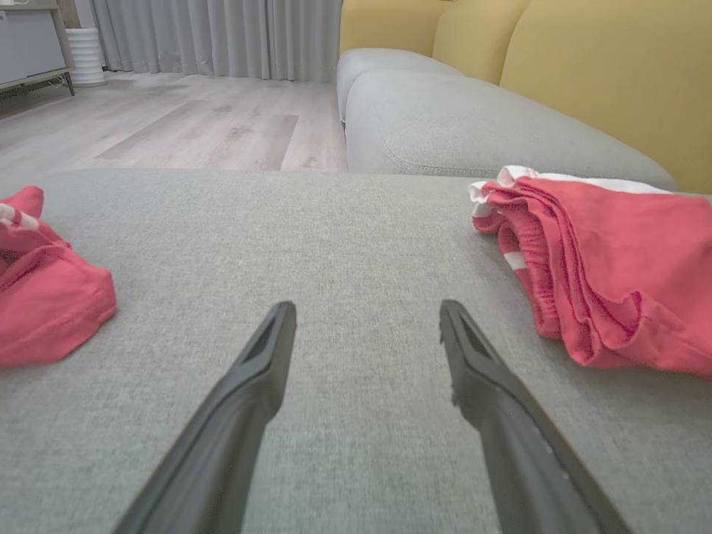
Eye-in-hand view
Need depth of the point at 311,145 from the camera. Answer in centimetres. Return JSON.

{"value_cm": 173.7}

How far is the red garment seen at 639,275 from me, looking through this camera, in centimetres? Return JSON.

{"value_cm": 17.4}

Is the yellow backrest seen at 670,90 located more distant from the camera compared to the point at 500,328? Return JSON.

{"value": true}

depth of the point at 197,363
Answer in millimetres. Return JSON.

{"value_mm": 167}

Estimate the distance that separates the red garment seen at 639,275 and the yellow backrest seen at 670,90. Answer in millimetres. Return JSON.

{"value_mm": 805}

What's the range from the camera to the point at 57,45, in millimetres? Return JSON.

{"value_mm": 2173}

